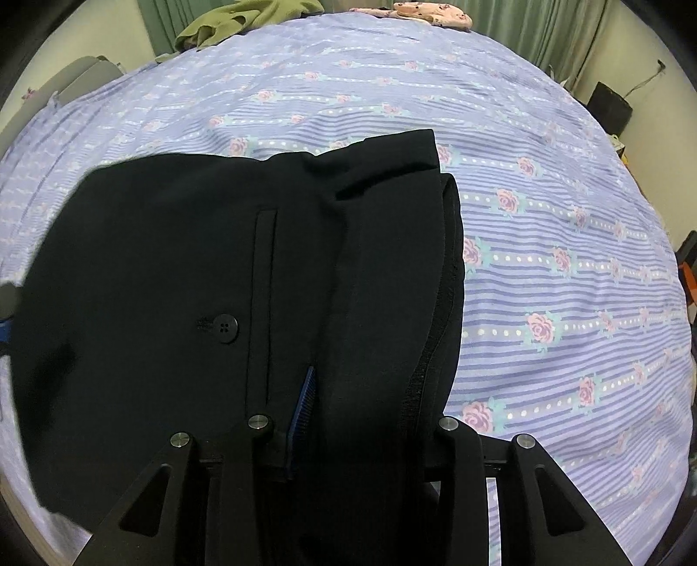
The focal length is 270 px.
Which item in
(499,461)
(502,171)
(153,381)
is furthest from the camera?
(502,171)

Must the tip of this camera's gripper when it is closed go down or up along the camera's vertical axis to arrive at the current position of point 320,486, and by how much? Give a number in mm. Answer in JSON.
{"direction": "down", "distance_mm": 23}

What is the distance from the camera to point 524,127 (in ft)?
0.713

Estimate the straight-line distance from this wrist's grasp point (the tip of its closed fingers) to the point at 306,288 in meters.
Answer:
0.049

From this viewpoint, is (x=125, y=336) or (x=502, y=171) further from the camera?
(x=502, y=171)

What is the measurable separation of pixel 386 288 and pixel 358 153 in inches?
3.44

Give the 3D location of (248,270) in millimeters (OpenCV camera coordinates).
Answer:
(-56, -16, 136)

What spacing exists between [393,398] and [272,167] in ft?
0.511

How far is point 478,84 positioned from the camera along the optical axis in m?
0.251

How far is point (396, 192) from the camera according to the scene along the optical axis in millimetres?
125

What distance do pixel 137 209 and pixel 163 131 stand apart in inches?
6.40

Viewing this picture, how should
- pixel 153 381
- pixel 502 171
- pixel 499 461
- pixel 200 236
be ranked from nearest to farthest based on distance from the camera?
pixel 499 461
pixel 153 381
pixel 200 236
pixel 502 171

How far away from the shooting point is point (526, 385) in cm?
12.2

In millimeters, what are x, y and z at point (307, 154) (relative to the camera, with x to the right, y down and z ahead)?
(-30, -97, 159)

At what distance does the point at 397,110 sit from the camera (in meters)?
0.205

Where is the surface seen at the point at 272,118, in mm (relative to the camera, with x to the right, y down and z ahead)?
(-74, -166, 198)

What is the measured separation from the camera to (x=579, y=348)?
0.129 meters

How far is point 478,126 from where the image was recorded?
0.667ft

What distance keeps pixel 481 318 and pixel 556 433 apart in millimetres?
90

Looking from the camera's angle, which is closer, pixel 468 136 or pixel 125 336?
pixel 125 336

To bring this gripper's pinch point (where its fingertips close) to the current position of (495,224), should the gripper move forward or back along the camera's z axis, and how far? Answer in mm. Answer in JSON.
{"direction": "forward", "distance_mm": 31}

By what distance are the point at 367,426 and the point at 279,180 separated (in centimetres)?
14.7

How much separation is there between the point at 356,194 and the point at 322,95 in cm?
17.1

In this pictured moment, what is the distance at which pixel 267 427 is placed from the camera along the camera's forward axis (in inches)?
2.70

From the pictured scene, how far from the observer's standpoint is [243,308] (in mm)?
129

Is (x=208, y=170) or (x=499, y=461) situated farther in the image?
(x=208, y=170)

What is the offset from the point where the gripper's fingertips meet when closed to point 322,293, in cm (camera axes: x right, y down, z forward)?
(-1.6, -4.0, 0.2)
